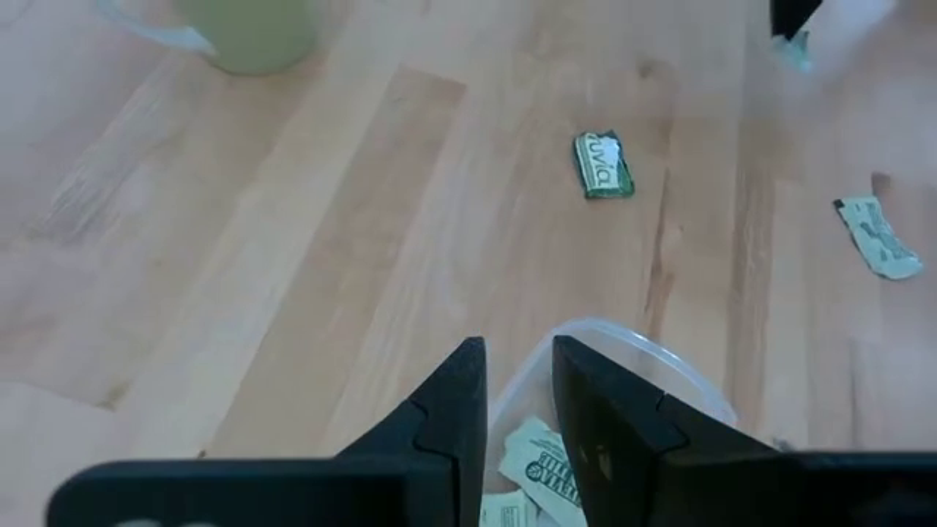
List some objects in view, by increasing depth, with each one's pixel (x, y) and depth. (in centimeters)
1. clear plastic container: [529, 393], 23.9 cm
2. green cup: [240, 37], 27.4 cm
3. green sweetener packet: [603, 172], 29.1 cm

